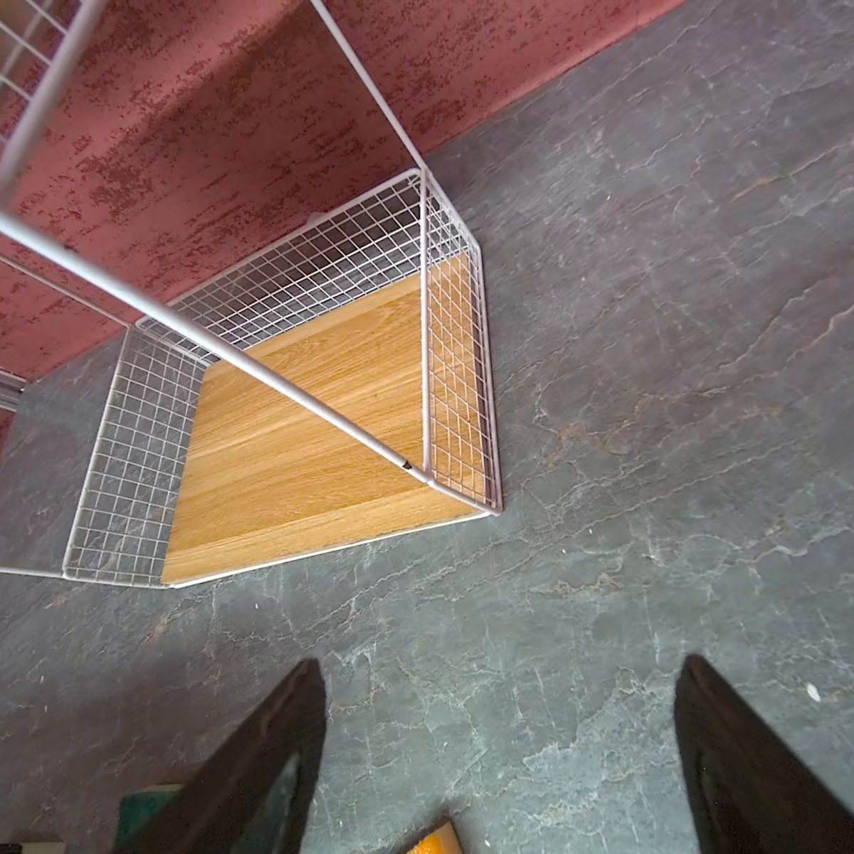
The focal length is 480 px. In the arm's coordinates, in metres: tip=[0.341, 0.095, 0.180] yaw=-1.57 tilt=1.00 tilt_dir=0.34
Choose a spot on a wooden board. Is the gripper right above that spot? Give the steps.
Wooden board: at (290, 490)
Going straight down, the gripper lands at: (651, 670)
Offset right in the picture ≈ -0.242 m
Offset up in the picture ≈ 0.114 m
Picture right, in the arm's axes = (cos(yaw), sin(yaw)) = (cos(-1.57), sin(-1.57)) = (0.001, -1.000)
Picture up, in the arm's axes = (-sin(yaw), cos(yaw)) = (1.000, 0.001)
Move = offset right × picture right + offset up × picture up = -0.242 × (0.001, -1.000) + 0.114 × (1.000, 0.001) = (0.114, 0.242) m
Goal = tip + move = (0.341, 0.095) + (0.114, 0.242) = (0.455, 0.337) m
Length of the move = √(0.114² + 0.242²) = 0.268 m
Lined up (within 0.02 m)? 0.268 ≥ 0.02, so no
